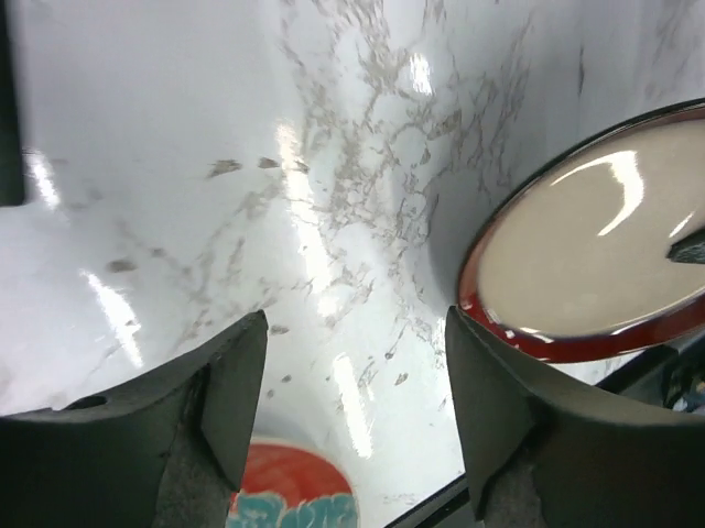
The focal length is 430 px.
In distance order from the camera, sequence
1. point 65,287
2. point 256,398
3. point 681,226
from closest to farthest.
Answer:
point 256,398
point 65,287
point 681,226

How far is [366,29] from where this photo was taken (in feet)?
0.67

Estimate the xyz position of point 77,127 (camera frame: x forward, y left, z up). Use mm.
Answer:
(164, 108, 53)

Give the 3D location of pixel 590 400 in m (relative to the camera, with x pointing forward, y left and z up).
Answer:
(0.070, -0.038, -0.022)

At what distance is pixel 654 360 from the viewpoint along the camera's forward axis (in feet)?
1.62

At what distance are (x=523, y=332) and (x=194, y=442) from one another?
25.9 cm

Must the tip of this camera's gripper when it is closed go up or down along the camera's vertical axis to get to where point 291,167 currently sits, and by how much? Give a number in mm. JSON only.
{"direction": "up", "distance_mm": 66}

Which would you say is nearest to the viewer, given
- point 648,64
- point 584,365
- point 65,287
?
point 65,287

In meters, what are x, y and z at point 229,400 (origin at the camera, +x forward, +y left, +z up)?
(0.106, 0.032, -0.033)

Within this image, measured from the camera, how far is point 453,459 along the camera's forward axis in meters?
0.36

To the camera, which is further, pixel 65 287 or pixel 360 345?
pixel 360 345

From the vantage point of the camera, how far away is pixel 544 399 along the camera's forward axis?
0.238ft

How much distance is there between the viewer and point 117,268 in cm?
18.7

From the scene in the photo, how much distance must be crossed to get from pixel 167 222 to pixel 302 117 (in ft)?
0.26

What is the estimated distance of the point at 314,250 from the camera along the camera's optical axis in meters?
0.23

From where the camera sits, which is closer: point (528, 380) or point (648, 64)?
point (528, 380)

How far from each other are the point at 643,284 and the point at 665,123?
0.12 m

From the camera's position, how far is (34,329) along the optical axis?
0.589ft

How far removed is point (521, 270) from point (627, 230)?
0.197ft

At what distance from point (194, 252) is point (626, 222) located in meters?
0.23

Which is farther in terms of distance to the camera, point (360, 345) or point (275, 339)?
point (360, 345)

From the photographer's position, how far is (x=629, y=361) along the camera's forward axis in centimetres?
46.5

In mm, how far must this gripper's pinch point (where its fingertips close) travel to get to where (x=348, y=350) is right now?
122

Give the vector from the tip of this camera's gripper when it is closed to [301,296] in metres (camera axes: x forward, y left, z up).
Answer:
(0.088, 0.030, 0.002)

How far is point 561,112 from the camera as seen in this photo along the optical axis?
0.936ft

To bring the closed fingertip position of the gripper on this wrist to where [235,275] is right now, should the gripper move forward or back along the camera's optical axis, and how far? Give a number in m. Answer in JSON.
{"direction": "forward", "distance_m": 0.065}

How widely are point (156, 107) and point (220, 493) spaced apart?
148mm
